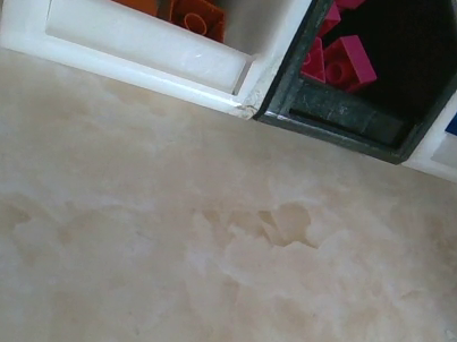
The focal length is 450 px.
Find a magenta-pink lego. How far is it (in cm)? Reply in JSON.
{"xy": [348, 68], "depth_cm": 27.6}
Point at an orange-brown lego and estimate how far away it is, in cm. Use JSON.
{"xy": [185, 9], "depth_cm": 22.8}
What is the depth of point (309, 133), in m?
0.246
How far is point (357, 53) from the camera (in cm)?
27.8
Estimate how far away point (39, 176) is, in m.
0.190
